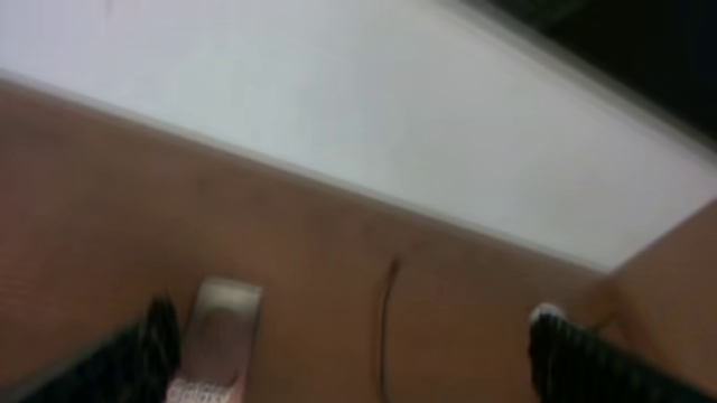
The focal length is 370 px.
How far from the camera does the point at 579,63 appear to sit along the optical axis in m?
0.558

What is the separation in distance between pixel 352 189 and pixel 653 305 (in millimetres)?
819

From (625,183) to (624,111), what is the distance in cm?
17.8

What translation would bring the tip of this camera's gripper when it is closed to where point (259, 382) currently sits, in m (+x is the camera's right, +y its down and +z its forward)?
(-0.109, 0.161, 0.297)

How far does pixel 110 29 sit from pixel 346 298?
1.563ft

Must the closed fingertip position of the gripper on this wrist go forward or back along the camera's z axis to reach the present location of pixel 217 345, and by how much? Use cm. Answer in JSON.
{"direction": "forward", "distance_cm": 30.2}

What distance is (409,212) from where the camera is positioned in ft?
2.308

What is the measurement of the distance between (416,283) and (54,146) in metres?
0.542

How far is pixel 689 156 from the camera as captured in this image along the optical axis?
690 mm

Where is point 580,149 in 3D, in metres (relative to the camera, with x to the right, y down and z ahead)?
(0.399, -0.096, 0.656)

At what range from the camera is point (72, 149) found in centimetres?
47.4

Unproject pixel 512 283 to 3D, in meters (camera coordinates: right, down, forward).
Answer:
(0.295, 0.158, 0.706)

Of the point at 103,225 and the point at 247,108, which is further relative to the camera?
the point at 247,108

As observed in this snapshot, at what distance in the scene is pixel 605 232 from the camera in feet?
2.684

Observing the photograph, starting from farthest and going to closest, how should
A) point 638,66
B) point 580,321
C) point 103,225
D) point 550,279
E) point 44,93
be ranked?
point 550,279, point 580,321, point 638,66, point 44,93, point 103,225

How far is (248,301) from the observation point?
1.462ft

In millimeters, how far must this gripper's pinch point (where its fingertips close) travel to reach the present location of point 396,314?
461

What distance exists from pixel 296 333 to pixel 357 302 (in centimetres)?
10.4

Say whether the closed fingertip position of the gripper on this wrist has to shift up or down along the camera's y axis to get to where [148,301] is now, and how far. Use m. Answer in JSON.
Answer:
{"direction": "down", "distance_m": 0.075}

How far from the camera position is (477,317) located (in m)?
0.603

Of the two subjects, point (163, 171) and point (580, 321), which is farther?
point (580, 321)

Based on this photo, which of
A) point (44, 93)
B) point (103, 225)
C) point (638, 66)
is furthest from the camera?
point (638, 66)

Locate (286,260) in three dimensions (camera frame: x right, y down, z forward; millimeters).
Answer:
(-104, 81, 510)

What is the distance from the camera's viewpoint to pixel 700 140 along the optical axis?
26.40 inches

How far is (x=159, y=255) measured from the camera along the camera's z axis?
43.4 centimetres

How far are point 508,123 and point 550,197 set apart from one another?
219mm
